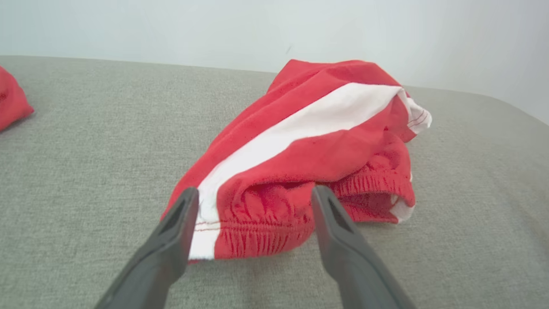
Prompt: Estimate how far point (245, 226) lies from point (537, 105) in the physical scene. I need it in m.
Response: 1.142 m

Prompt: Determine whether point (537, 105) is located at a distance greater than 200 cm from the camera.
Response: no

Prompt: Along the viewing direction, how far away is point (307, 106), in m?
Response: 0.215 m

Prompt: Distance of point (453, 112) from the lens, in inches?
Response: 17.0 in

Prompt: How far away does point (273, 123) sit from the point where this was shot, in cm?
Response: 19.6 cm

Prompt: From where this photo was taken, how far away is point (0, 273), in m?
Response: 0.132 m

